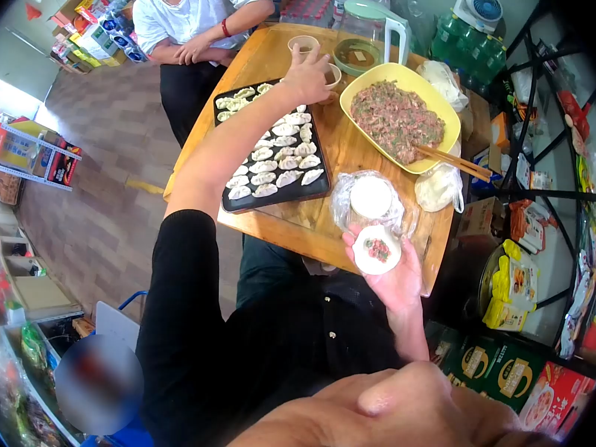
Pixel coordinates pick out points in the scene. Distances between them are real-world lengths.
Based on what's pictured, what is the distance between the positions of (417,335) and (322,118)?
49.8cm

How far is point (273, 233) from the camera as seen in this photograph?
0.465 metres

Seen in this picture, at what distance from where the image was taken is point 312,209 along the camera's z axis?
0.466 meters

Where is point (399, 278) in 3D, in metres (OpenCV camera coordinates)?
(0.161, 0.085, 0.329)

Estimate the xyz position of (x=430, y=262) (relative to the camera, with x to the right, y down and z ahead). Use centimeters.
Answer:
(29.5, 8.4, 44.3)

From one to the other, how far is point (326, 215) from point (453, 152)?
366 mm

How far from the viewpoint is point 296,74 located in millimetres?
369

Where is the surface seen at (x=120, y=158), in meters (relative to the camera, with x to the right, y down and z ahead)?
(-1.222, -0.467, 1.191)

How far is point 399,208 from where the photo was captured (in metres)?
0.435

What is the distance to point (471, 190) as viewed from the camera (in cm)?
107.3

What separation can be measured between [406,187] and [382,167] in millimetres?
69

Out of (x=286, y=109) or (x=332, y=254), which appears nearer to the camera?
(x=286, y=109)

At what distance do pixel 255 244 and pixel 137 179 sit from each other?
117.1 centimetres

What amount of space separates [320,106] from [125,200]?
4.468 ft

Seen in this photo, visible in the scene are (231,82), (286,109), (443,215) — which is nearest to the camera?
(286,109)

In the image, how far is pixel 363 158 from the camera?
18.51 inches

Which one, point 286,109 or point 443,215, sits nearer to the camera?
point 286,109

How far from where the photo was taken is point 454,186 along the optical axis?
37.2 cm

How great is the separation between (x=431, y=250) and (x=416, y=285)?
0.176 metres

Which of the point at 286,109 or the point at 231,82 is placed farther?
the point at 231,82

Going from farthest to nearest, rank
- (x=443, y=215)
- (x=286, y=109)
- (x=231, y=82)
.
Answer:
(x=231, y=82)
(x=443, y=215)
(x=286, y=109)

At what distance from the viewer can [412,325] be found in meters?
0.337

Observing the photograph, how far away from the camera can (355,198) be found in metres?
0.447
